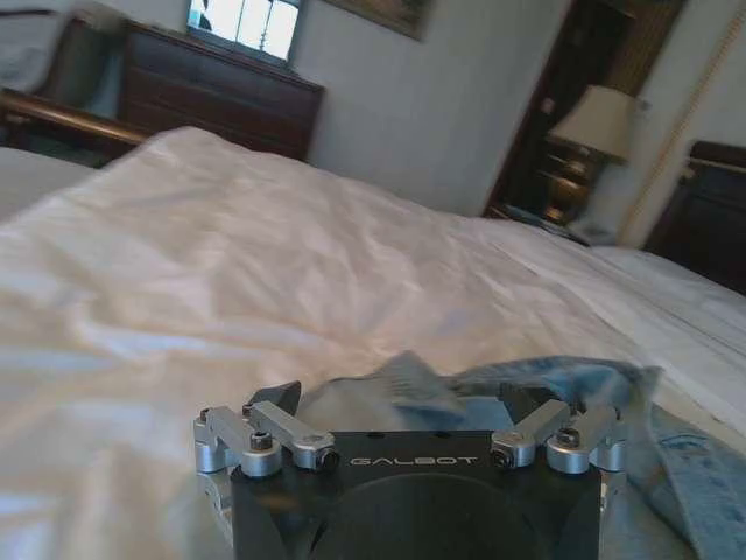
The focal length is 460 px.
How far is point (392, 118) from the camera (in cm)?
346.1
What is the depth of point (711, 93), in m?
2.097
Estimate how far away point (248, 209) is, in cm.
90.5
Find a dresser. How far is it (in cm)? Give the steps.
Pixel: (182, 81)
Edge pixels: (123, 72), (314, 121)
Apparent span = √((314 − 123)² + (121 − 72)²) = 197 px
Physical span ≈ 110.7 cm
Distance = focal length × physical span / apparent span = 460 × 110.7 / 197 = 258.5 cm
